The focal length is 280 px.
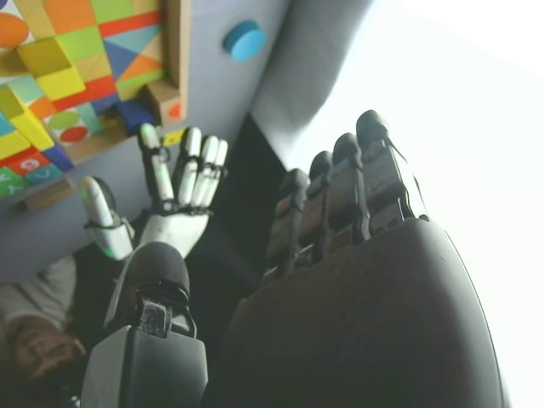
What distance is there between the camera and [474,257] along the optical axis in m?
0.417

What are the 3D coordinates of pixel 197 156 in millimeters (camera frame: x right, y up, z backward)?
(-96, 62, -289)

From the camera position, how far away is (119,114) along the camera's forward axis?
0.342 metres

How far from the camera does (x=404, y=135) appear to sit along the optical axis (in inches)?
18.30

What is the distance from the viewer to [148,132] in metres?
0.279

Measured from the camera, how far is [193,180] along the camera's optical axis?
0.289m

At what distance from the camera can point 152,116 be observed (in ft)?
1.181

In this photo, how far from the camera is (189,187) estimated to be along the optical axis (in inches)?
11.43

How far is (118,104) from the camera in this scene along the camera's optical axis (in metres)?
0.335

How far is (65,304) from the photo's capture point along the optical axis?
67.8 centimetres
